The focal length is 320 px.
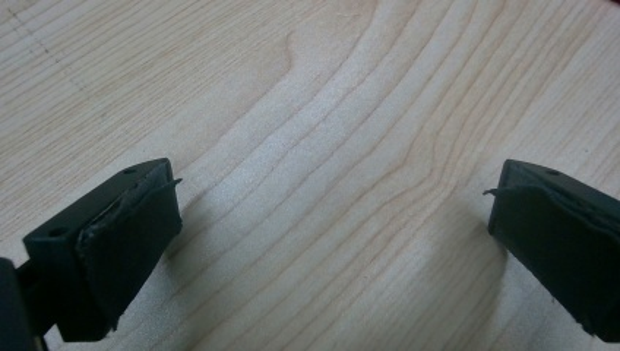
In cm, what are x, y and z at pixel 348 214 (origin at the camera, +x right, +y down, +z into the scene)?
(1.2, 1.2, 10.0)

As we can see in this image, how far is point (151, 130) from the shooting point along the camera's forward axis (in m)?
0.11

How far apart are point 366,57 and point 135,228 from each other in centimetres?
10.0

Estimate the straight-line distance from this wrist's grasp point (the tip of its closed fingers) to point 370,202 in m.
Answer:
0.01

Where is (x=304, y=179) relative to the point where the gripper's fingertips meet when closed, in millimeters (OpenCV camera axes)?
(-12, -1, -8)

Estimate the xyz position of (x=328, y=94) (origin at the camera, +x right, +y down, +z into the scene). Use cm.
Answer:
(0.7, -3.0, 11.6)

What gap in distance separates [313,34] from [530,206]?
9.8 cm

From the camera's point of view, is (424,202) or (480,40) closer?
(424,202)

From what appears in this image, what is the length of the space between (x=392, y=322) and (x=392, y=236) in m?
0.02

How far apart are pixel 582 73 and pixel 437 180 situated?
0.254ft

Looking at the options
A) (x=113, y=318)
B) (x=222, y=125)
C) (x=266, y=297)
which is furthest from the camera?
(x=222, y=125)

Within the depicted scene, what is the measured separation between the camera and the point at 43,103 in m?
0.11

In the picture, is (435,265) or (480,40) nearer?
(435,265)

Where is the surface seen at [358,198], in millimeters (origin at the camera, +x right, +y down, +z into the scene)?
(16, 7, 102)

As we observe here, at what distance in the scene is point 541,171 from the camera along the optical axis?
0.07 meters

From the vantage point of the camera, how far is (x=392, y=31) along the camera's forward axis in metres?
0.13

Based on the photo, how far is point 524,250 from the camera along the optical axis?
76 mm

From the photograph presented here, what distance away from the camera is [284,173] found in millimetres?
105

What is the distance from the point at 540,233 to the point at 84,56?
0.16 meters

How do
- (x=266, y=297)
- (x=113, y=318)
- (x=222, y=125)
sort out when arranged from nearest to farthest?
(x=113, y=318) < (x=266, y=297) < (x=222, y=125)

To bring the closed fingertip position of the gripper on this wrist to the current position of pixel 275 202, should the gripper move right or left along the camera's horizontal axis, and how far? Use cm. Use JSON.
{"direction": "left", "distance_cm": 2.1}

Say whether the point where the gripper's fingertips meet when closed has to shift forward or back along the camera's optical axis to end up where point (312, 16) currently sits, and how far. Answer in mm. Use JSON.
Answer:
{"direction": "forward", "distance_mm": 20}

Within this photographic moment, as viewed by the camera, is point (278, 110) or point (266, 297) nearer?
point (266, 297)

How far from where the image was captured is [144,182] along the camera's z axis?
7.2 cm

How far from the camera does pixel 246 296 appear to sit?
0.09 m

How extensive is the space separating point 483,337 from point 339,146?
0.07m

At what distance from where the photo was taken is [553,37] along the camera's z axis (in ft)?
0.42
